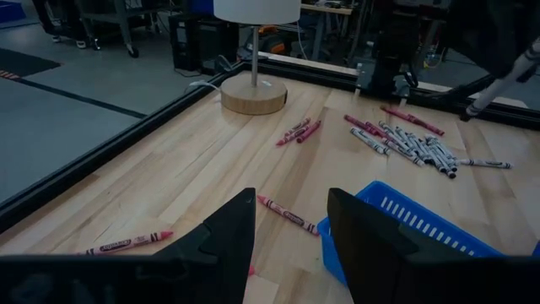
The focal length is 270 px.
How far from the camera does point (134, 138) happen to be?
0.438 m

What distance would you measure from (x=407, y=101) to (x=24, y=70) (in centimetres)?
362.9

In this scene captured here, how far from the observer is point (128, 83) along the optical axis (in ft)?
8.879

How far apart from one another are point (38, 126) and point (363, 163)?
2424 millimetres

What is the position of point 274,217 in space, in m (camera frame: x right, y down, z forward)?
(0.004, 0.077, 0.336)

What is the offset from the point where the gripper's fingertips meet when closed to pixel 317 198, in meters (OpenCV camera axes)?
(0.052, 0.040, 0.259)

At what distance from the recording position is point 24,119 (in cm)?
203.1

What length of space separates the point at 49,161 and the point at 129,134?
5.542 feet

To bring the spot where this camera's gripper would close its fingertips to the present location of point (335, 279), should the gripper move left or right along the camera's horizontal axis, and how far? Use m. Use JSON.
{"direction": "right", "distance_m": 0.054}

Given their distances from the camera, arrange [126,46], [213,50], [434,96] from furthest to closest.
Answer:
[126,46] → [213,50] → [434,96]

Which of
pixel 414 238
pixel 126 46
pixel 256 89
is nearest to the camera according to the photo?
pixel 414 238

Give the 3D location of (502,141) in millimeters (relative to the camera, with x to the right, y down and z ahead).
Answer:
(455, -26, 534)

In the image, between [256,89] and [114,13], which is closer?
[256,89]

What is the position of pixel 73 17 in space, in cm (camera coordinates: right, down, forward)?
(-241.8, -167.4, 330.4)

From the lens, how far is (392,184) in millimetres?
403

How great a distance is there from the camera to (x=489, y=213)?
0.368 m

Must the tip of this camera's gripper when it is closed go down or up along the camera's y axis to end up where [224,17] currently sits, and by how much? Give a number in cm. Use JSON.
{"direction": "up", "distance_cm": 25.0}

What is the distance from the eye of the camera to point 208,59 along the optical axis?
2.855 m

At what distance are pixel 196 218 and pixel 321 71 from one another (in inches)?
22.07

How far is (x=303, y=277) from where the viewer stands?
10.84 inches

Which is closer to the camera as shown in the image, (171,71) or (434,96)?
(434,96)

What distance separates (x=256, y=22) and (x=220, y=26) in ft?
8.077

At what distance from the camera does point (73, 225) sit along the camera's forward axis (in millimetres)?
304

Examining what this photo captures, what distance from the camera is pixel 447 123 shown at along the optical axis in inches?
22.74

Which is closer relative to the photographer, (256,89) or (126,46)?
(256,89)

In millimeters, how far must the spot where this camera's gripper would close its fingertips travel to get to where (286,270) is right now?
198

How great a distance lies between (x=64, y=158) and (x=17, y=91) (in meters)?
1.302
